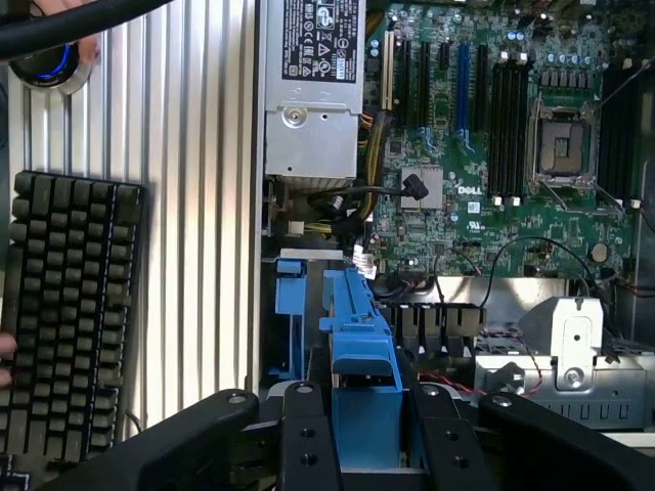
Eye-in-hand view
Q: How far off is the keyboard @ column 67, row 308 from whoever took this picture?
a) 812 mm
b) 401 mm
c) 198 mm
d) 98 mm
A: b
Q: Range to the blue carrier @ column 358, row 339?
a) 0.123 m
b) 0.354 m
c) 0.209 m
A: a
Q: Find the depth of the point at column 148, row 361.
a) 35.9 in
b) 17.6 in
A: b
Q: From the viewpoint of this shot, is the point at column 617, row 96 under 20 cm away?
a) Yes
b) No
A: b
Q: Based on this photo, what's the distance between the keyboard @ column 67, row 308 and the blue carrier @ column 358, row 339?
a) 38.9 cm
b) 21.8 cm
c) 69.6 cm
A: a
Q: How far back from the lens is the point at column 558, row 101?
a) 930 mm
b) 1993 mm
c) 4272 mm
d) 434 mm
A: d
